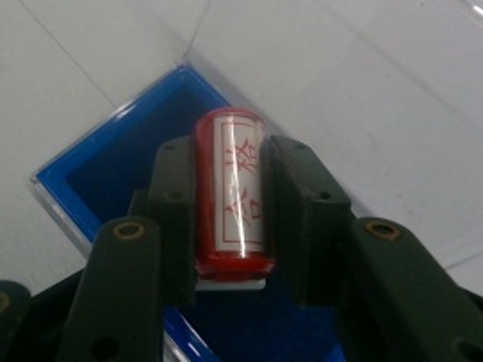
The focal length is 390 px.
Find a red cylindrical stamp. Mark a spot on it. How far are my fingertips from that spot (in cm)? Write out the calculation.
Where the fingertips would meet: at (227, 177), depth ≈ 11.2 cm
Red cylindrical stamp: at (236, 259), depth ≈ 8.9 cm
Forward = object depth - fingertip depth = 8.9 - 11.2 = -2.3 cm
Right of the fingertips ≈ 0.0 cm
Down from the fingertips ≈ 1.7 cm
Distance = √(forward² + right² + down²) = √((-2.3)² + 0.0² + 1.7²) = 2.9 cm
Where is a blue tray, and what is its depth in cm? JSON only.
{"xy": [252, 325], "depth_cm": 14.1}
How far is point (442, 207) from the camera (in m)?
0.18
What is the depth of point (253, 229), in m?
0.09
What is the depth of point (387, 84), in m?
0.20
